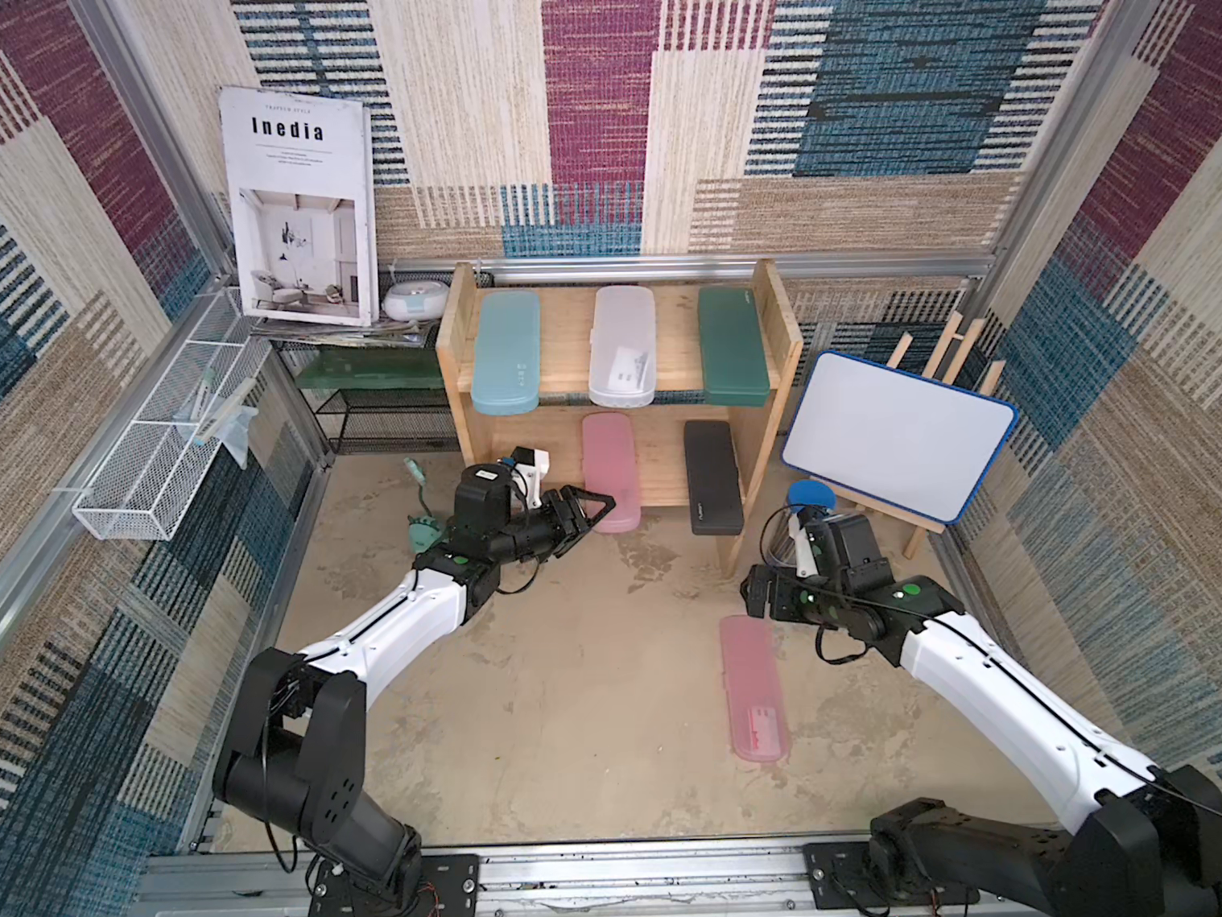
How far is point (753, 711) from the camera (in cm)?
87.2
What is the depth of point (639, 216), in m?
0.92
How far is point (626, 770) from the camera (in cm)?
83.9
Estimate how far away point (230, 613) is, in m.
0.96
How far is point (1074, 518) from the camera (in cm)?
84.3
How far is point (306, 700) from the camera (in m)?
0.49
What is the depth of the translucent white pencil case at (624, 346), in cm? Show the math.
True size: about 7.6 cm
Opposite edges: (591, 346), (656, 346)
Apparent size = 656 - 591 = 65 px
Focal length: about 610 px
Depth = focal length * true size / apparent size = 610 * 7.6 / 65 = 71.3 cm
